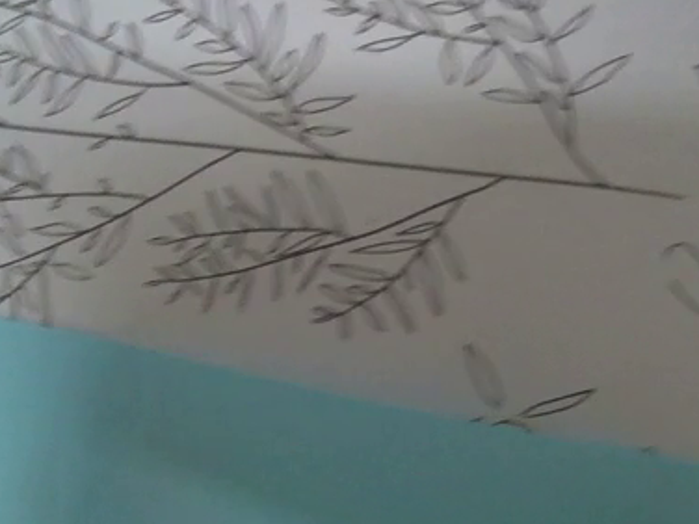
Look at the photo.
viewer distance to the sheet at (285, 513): 10 centimeters
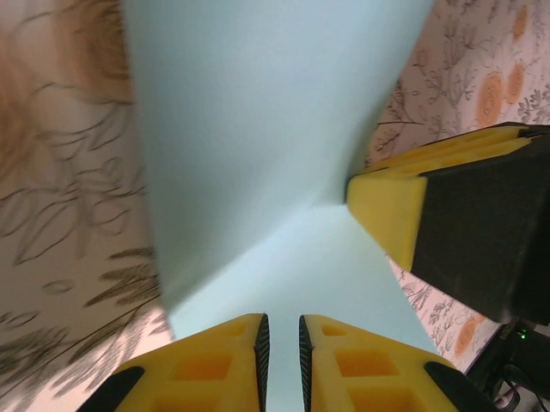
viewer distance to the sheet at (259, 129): 11 centimeters
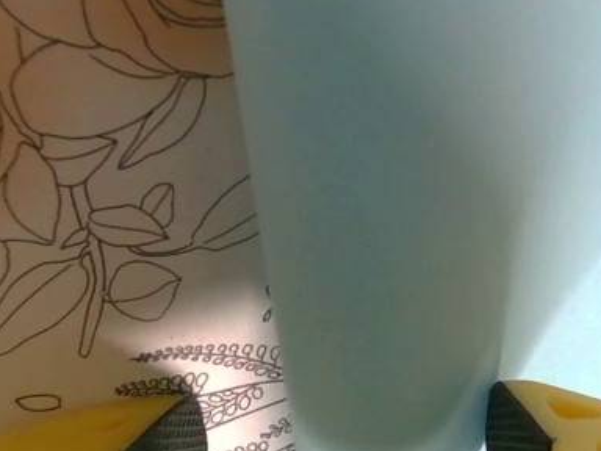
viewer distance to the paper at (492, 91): 8 centimeters
